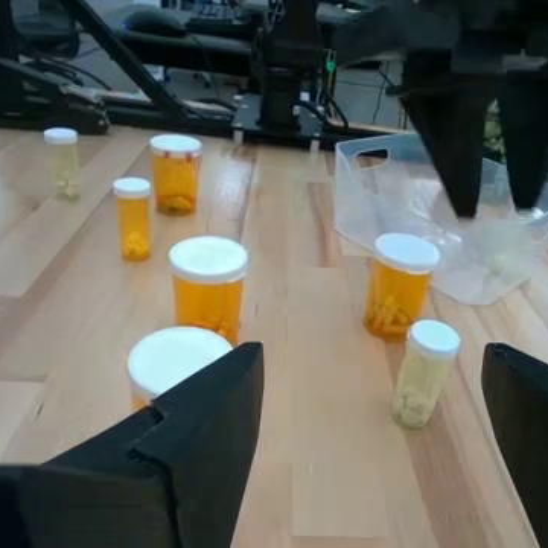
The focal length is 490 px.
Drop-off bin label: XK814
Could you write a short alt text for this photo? Pill bottles scattered across a wooden table in a robotics workspace.
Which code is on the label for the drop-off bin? The drop-off bin's label is XK814.
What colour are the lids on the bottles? The lids are white.
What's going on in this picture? Several orange and pale yellow pill bottles with white lids stand on a wooden tabletop beside a translucent bin, with black gripper fingers in the foreground and robotic equipment behind.
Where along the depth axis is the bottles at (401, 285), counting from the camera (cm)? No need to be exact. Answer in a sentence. Its depth is about 34cm.
